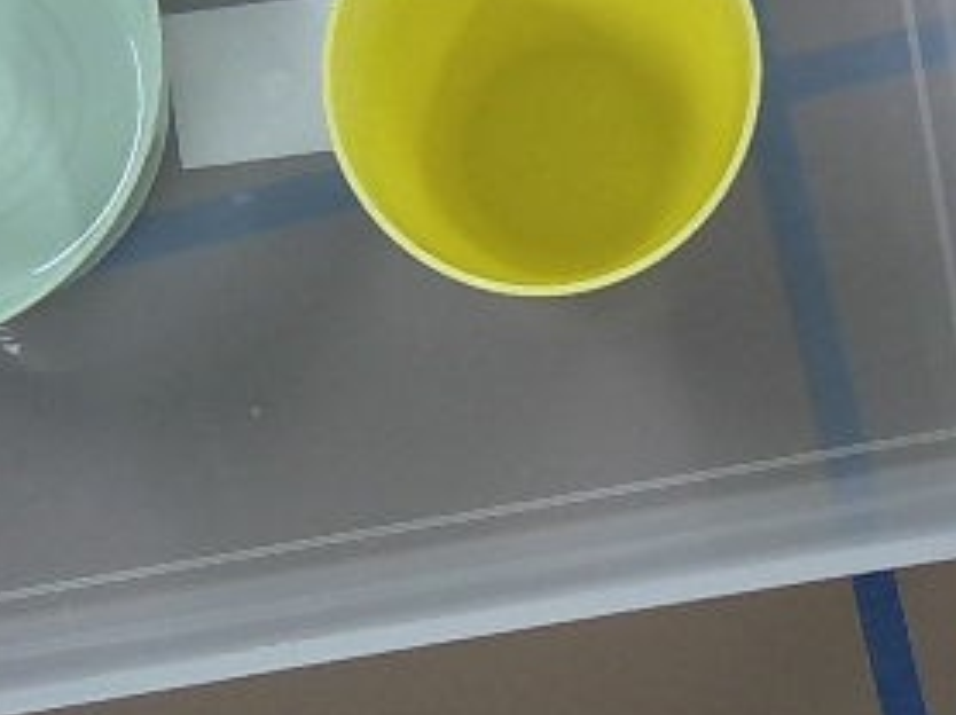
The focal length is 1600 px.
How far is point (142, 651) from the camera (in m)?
0.293
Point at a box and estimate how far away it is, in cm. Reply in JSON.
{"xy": [269, 448], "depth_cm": 36.6}
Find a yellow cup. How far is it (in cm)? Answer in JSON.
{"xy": [545, 42], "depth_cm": 35.1}
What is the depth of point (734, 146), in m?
0.283
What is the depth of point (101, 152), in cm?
36.2
